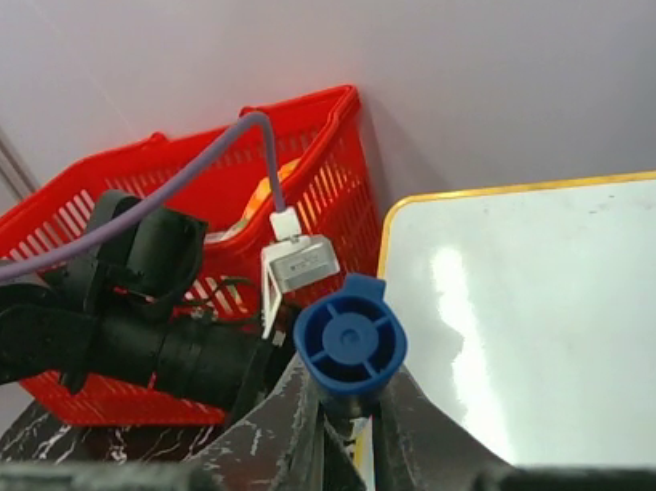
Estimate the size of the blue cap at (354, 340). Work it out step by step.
True size ≈ 1.6 cm
Endpoints: (328, 296), (382, 387)
Apparent size = sqrt((382 - 328)^2 + (387 - 296)^2) = 106 px
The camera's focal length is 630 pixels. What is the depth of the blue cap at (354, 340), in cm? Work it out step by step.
Depth = focal length * true size / apparent size = 630 * 1.6 / 106 = 9.5 cm
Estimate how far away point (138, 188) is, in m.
0.86
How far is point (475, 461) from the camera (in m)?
0.08
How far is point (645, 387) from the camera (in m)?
0.41
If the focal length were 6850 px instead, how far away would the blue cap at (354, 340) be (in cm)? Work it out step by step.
Depth = focal length * true size / apparent size = 6850 * 1.6 / 106 = 103.4 cm
